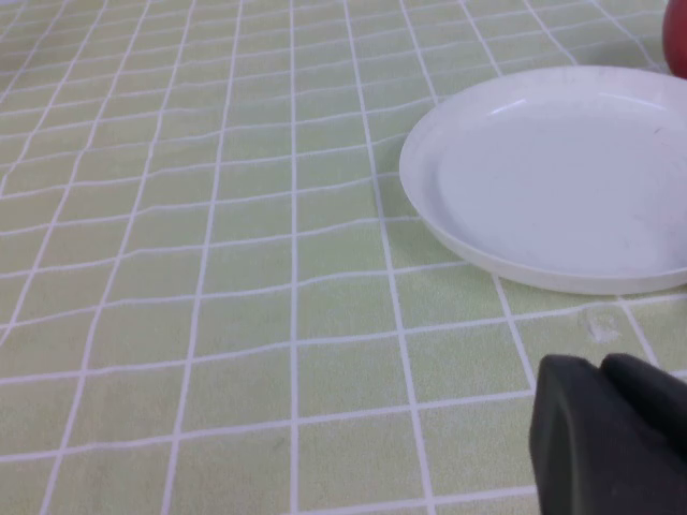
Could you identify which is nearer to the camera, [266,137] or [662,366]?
[662,366]

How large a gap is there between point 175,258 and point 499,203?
0.573ft

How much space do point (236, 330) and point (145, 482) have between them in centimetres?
7.9

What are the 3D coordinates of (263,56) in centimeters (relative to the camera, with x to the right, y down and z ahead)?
(-6.1, -17.3, 52.4)

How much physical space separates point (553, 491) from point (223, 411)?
7.48 inches

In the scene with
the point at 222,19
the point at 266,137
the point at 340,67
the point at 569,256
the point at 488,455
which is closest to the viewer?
the point at 488,455

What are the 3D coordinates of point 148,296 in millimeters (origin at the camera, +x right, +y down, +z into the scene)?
(-96, 12, 329)

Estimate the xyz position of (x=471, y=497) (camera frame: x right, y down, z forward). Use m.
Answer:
(0.046, 0.079, 0.231)

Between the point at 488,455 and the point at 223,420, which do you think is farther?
the point at 223,420

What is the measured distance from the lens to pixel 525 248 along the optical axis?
31.6cm

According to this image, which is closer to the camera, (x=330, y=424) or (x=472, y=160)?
(x=330, y=424)

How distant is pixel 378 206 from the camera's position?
1.178ft

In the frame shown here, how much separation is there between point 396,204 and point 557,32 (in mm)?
229

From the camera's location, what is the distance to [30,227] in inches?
15.22

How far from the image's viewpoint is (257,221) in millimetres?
364

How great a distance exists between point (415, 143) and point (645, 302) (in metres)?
0.151

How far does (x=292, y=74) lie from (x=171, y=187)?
0.150 m

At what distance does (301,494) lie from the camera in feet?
0.787

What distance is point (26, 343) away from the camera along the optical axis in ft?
1.034

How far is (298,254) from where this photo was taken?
1.110 ft

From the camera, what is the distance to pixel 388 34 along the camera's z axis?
523 millimetres

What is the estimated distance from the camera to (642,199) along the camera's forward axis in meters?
0.331

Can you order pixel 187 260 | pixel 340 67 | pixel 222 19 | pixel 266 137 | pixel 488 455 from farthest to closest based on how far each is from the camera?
pixel 222 19 > pixel 340 67 > pixel 266 137 > pixel 187 260 > pixel 488 455
